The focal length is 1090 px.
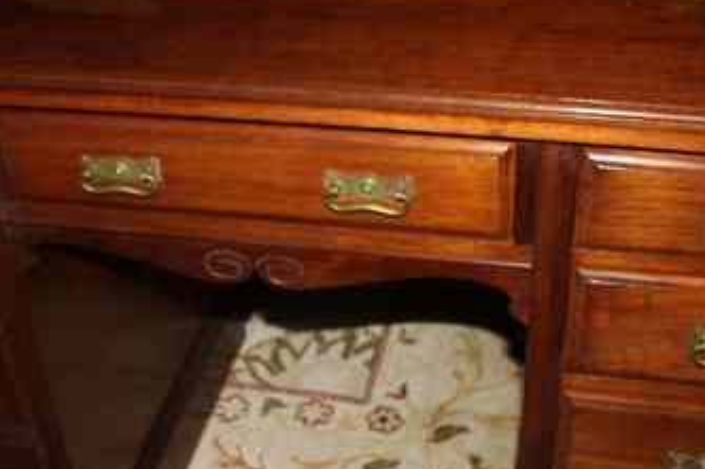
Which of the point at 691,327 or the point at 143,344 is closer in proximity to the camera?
the point at 691,327

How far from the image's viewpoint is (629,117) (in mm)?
1055

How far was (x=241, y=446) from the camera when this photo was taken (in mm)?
2035

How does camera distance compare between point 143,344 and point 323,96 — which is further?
point 143,344

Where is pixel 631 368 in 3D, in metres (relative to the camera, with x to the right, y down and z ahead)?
(0.32, 0.16, 1.27)

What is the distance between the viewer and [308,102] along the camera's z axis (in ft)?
3.66

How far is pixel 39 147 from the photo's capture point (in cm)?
126

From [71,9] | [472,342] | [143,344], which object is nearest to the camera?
[71,9]

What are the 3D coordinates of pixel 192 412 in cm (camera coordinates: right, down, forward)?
(-31, 35, 210)

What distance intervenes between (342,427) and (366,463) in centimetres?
10

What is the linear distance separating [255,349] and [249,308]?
4.3 inches

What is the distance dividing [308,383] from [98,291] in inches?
23.6

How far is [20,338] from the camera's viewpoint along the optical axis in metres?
1.46

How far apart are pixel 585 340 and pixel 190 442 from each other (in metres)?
1.01

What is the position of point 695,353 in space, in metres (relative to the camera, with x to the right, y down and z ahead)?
(0.38, 0.13, 1.22)

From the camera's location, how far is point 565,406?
4.33ft

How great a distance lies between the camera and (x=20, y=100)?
119 centimetres

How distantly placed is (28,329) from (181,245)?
320 millimetres

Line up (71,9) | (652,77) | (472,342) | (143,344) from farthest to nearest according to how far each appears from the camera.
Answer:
(472,342), (143,344), (71,9), (652,77)

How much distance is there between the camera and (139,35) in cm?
123

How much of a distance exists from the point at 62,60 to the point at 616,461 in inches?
32.2

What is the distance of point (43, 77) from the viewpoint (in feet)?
3.84
